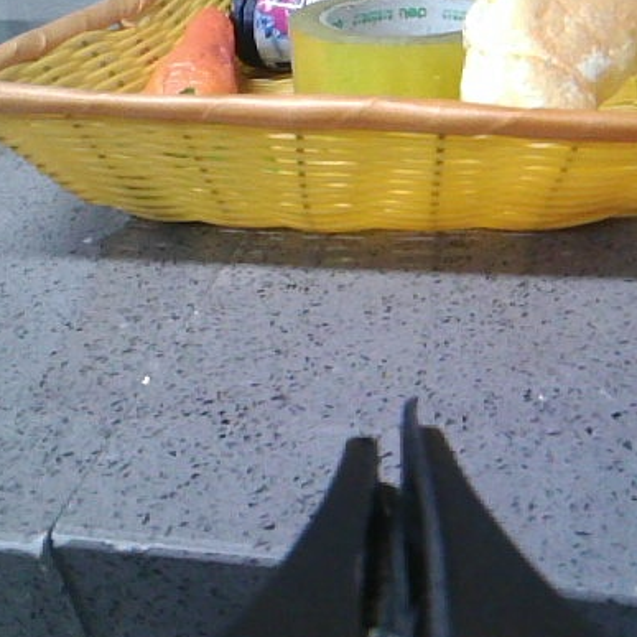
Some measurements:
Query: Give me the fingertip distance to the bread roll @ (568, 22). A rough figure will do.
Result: The fingertips are 21 cm from the bread roll @ (568, 22).
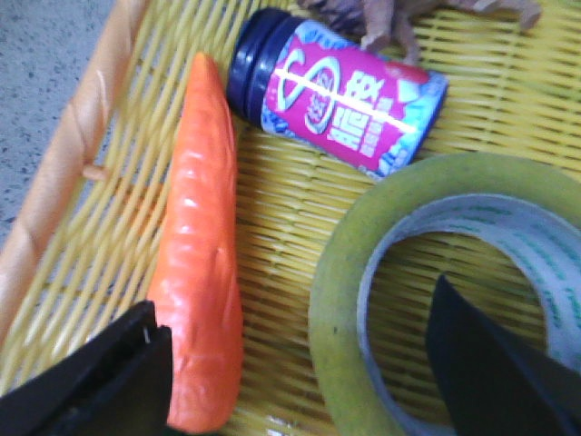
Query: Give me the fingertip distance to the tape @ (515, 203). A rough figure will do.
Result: The fingertips are 9 cm from the tape @ (515, 203).
